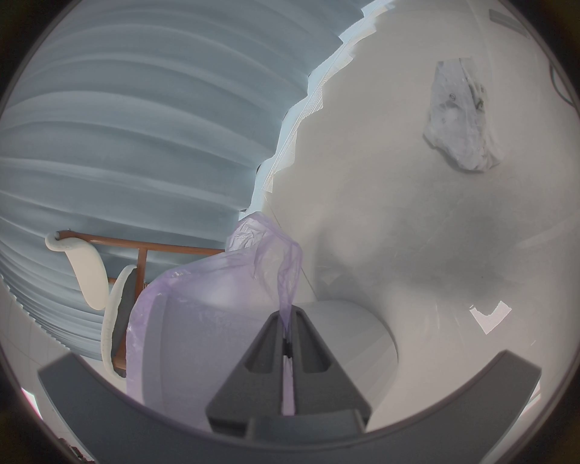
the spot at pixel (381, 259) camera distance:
7.8 inches
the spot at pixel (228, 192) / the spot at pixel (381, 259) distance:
19.4 inches
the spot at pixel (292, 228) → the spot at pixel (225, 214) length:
14.4 inches
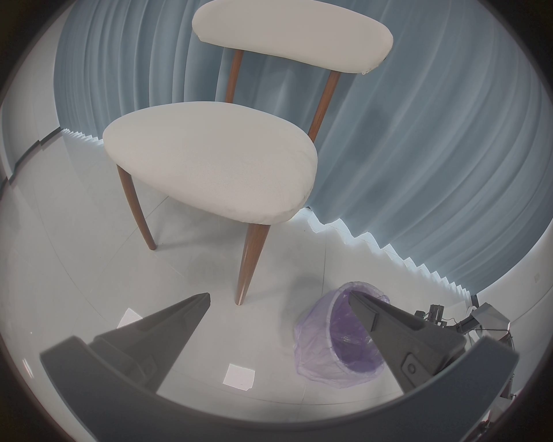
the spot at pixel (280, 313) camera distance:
19.4 inches
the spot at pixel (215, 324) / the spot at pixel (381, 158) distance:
32.5 inches
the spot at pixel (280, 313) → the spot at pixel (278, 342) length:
4.1 inches
